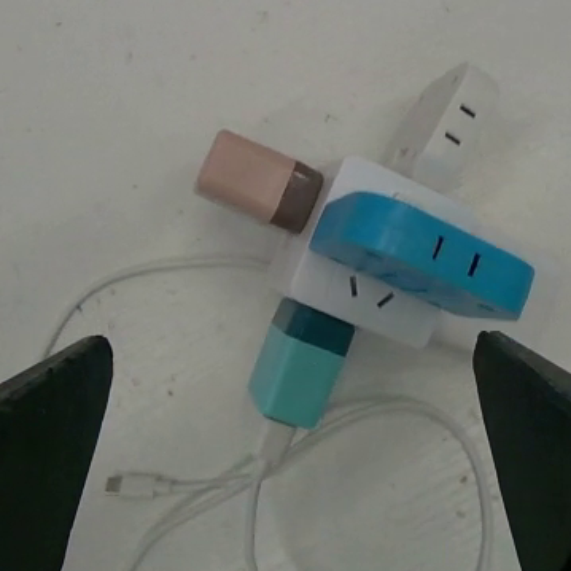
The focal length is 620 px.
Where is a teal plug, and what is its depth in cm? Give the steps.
Pixel: (306, 347)
Opposite edges: (277, 420), (320, 312)
Size in the image = sqrt((320 - 277)**2 + (420 - 312)**2) = 116 px
Real size ~ 4.5 cm
Depth = focal length * real size / size in the image = 620 * 4.5 / 116 = 24.1 cm
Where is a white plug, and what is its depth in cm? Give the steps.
Pixel: (433, 143)
Opposite edges: (415, 179), (474, 68)
Size in the image = sqrt((474 - 415)**2 + (179 - 68)**2) = 126 px
Real size ~ 5.0 cm
Depth = focal length * real size / size in the image = 620 * 5.0 / 126 = 24.6 cm
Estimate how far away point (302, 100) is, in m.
0.322
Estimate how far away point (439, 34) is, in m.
0.325
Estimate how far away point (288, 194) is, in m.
0.236
